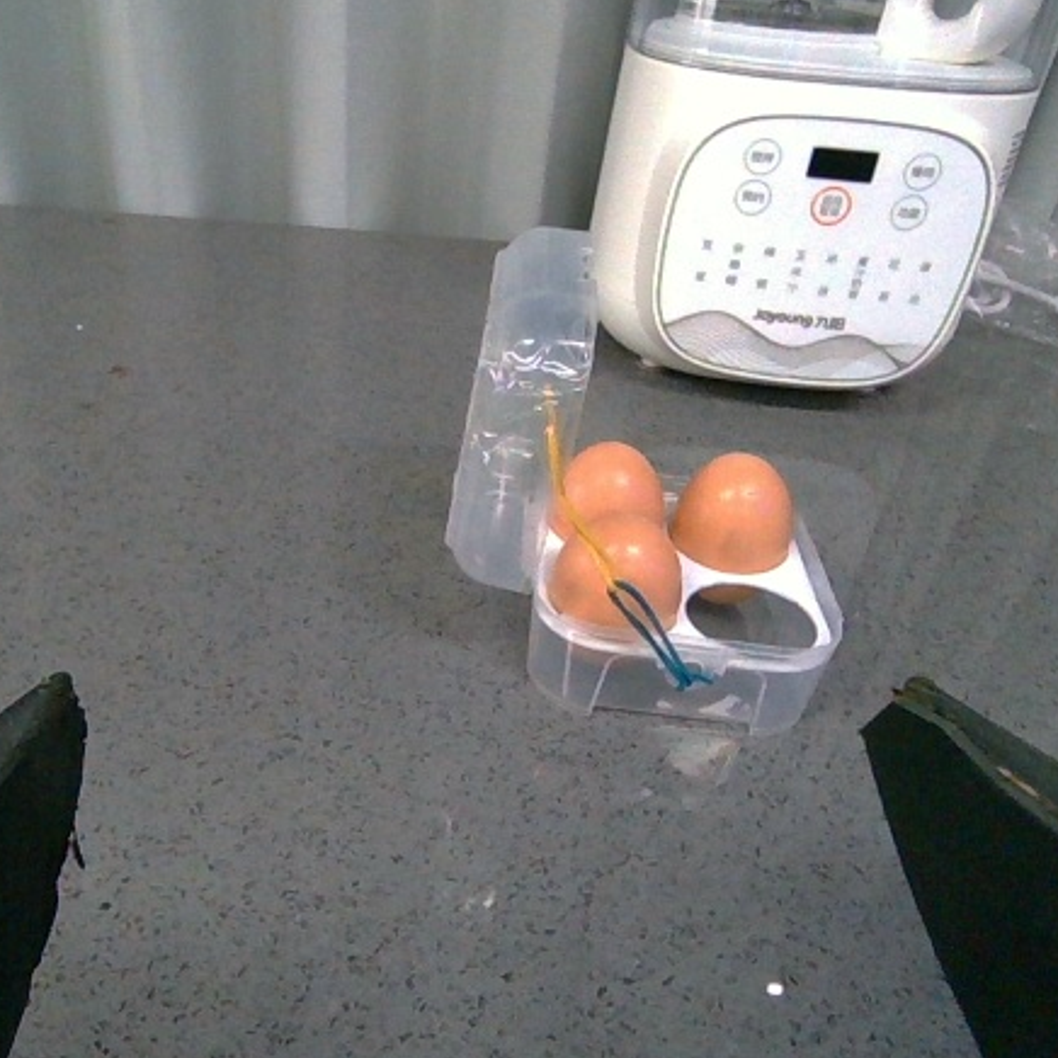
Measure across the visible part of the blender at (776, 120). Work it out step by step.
True size ≈ 19.4 cm
Endpoints: (619, 90), (1010, 166)
Size in the image = √((1010 − 619)² + (166 − 90)²) = 398 px
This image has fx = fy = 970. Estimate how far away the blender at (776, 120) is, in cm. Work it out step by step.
Distance = focal length × true size ÷ size in the image = 970 × 19.4 ÷ 398 = 47.3 cm
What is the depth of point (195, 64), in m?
0.73
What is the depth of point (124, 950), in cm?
24.8
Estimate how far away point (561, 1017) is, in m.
0.24
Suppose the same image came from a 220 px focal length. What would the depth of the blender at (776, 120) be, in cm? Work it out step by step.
Distance = focal length × true size ÷ size in the image = 220 × 19.4 ÷ 398 = 10.7 cm
